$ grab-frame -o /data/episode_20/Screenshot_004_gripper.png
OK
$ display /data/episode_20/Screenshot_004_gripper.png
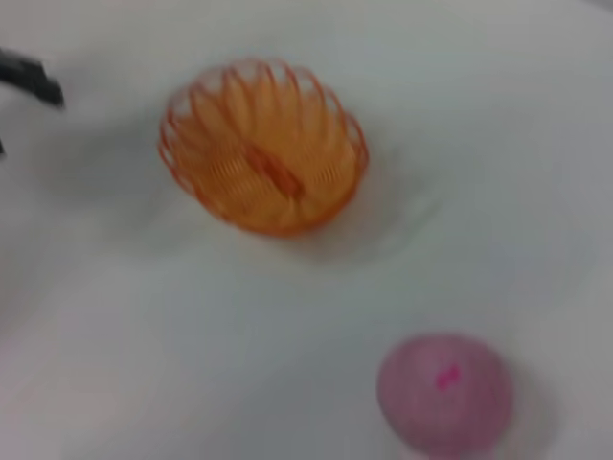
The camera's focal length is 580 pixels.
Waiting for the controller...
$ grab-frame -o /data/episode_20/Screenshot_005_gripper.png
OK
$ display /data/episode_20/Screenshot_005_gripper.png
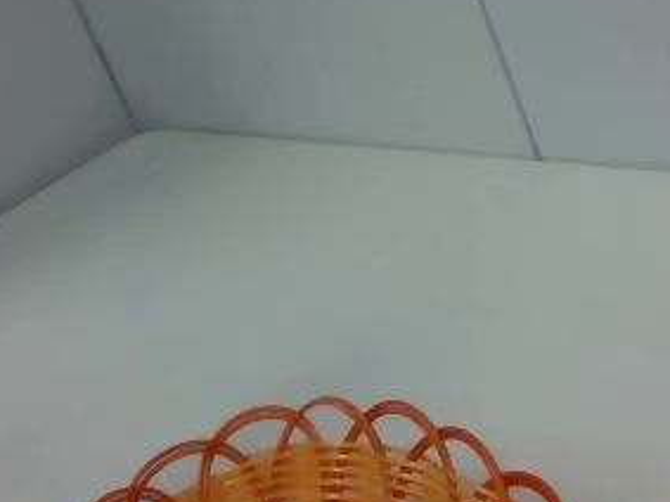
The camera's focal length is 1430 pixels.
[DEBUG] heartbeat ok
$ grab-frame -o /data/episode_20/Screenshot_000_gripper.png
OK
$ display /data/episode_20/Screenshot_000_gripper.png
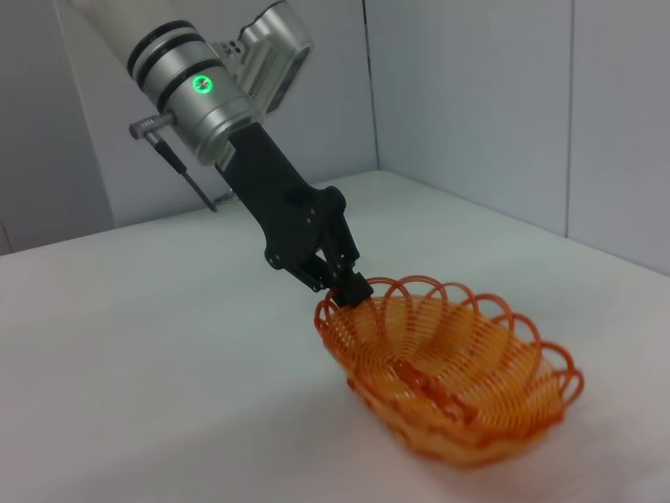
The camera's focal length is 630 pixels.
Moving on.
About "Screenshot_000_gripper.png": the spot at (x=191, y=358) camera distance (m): 0.49
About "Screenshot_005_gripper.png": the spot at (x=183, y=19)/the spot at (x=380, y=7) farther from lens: spot at (x=183, y=19)
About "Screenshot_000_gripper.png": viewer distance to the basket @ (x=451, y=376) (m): 0.41
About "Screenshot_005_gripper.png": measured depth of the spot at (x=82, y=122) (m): 0.98
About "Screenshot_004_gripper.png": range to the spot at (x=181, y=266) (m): 0.41
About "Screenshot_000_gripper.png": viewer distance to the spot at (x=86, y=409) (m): 0.44
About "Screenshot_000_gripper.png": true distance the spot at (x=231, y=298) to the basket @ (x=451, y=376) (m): 0.25
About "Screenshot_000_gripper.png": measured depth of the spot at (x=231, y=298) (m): 0.58
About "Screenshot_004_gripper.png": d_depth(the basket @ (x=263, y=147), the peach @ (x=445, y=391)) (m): 0.16
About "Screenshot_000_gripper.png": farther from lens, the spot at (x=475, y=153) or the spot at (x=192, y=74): spot at (x=475, y=153)
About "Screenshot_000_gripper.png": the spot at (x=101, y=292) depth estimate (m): 0.63
